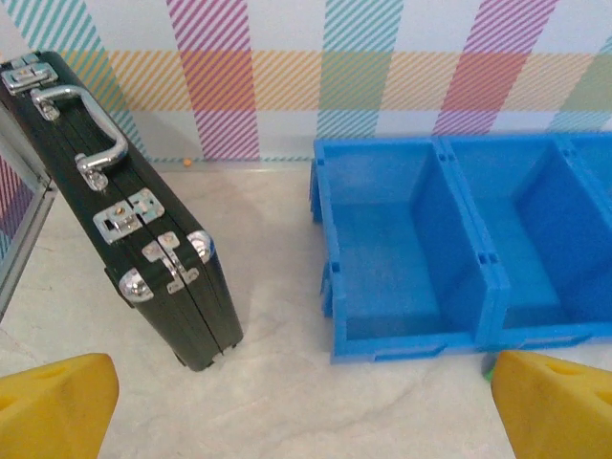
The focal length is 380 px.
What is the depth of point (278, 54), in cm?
46.0
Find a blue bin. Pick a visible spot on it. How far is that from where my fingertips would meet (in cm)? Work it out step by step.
Where the fingertips would meet: pixel (304, 372), depth ≈ 9.3 cm
Blue bin: pixel (411, 287), depth ≈ 45.8 cm
Forward = object depth − fingertip depth = 45.8 − 9.3 = 36.5 cm
Right of the fingertips ≈ 13.5 cm
Down from the fingertips ≈ 3.4 cm
Straight-line distance = √(forward² + right² + down²) = √(36.5² + 13.5² + 3.4²) = 39.1 cm
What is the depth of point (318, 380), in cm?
39.8
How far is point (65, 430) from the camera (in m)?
0.075
